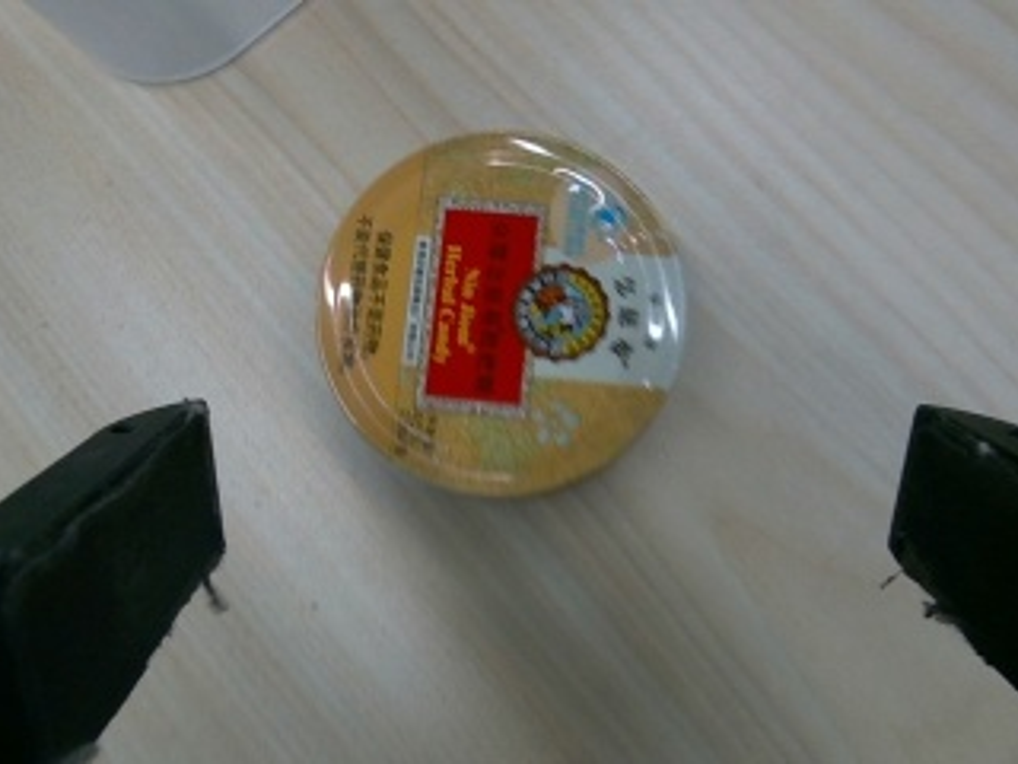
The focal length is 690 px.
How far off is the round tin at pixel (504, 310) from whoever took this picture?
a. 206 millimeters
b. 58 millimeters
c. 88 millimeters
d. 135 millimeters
d
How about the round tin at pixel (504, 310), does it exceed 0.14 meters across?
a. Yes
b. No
b
